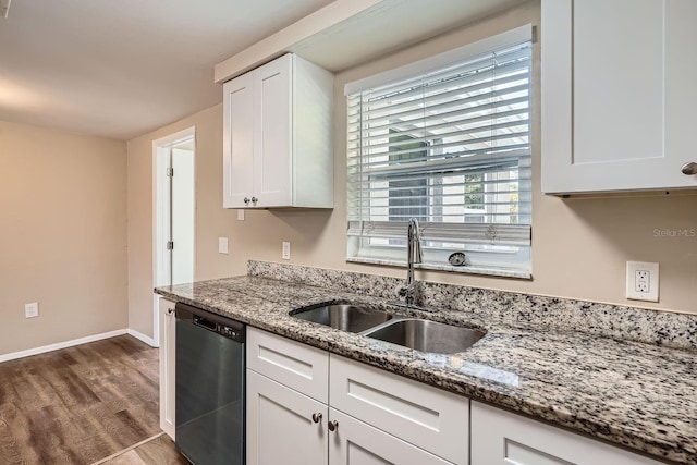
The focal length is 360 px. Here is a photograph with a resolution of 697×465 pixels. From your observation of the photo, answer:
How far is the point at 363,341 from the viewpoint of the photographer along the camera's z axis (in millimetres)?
1139

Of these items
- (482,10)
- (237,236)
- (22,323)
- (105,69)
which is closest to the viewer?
(482,10)

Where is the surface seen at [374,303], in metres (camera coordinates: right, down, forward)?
(0.12, 0.32, 1.66)

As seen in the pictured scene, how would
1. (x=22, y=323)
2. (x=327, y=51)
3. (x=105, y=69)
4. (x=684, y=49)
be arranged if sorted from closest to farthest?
1. (x=684, y=49)
2. (x=327, y=51)
3. (x=105, y=69)
4. (x=22, y=323)

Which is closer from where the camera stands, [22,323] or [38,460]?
[38,460]

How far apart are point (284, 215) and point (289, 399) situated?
1.25 metres

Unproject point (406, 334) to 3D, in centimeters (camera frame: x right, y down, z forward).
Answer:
(24, 42, 151)

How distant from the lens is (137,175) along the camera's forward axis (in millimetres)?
3885

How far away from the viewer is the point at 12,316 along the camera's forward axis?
10.9ft

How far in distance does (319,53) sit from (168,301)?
150cm

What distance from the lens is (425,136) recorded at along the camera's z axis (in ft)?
5.64

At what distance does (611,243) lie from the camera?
1.22 meters

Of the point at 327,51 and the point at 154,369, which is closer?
the point at 327,51

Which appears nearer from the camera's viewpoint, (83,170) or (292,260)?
(292,260)

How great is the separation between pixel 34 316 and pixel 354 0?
400 cm

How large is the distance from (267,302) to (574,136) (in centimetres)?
134

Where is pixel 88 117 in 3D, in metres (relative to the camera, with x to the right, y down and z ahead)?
(-2.21, -0.98, 3.09)

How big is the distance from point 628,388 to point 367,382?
63 centimetres

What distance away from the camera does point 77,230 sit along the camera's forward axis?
3.71 metres

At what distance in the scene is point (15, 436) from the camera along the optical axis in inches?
84.5

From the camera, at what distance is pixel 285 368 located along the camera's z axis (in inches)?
52.7

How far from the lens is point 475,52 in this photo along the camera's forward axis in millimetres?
1512

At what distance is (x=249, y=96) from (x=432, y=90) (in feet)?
3.25
